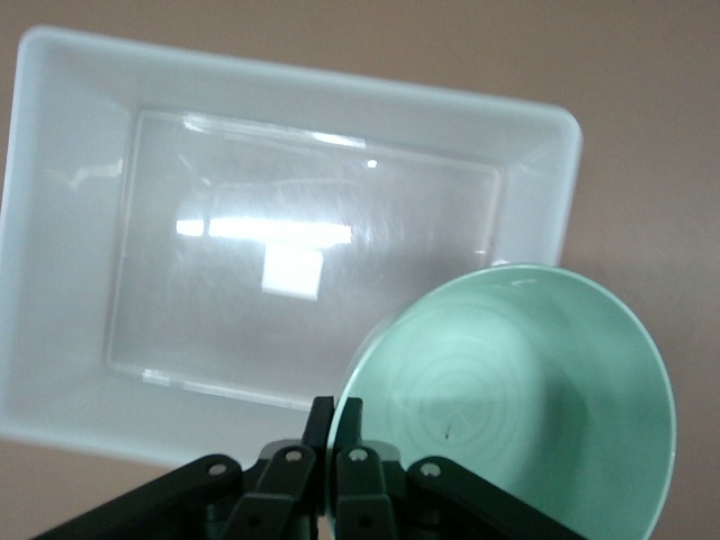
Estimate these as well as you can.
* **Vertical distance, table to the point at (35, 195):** 0.080 metres
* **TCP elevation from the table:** 0.186 metres
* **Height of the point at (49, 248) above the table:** 0.064 metres
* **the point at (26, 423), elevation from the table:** 0.087 metres
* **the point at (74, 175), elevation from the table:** 0.052 metres
